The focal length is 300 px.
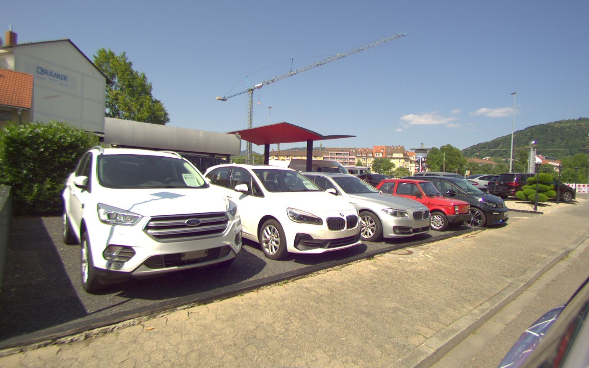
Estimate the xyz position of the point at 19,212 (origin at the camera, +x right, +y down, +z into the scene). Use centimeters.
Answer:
(-669, 77, 752)

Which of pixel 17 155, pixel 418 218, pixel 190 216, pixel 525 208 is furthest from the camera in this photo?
pixel 525 208

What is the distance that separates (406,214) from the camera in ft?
20.9

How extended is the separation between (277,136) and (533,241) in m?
17.3

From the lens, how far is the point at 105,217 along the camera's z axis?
3143 millimetres

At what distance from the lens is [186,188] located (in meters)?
4.06

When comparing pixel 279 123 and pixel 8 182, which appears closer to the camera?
pixel 8 182

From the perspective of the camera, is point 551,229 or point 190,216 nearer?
point 190,216

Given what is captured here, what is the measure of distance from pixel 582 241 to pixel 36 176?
1406cm

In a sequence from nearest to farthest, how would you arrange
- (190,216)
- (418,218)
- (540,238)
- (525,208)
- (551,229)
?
1. (190,216)
2. (418,218)
3. (540,238)
4. (551,229)
5. (525,208)

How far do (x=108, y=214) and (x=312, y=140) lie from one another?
18.9 meters

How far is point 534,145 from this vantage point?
27.4m

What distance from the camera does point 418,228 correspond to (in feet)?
21.4

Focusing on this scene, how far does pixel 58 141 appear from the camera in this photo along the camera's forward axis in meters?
7.98

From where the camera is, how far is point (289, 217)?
15.4ft

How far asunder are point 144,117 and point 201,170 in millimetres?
41336

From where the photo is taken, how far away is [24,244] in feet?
17.0

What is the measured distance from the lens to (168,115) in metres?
47.6

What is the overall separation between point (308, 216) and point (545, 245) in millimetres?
6053

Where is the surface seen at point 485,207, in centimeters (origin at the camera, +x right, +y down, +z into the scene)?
(621, 82, 970)

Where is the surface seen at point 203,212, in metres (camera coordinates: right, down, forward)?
(-0.98, 0.35, 3.42)

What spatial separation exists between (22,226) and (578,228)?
15.1 m

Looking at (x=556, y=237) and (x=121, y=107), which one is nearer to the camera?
(x=556, y=237)
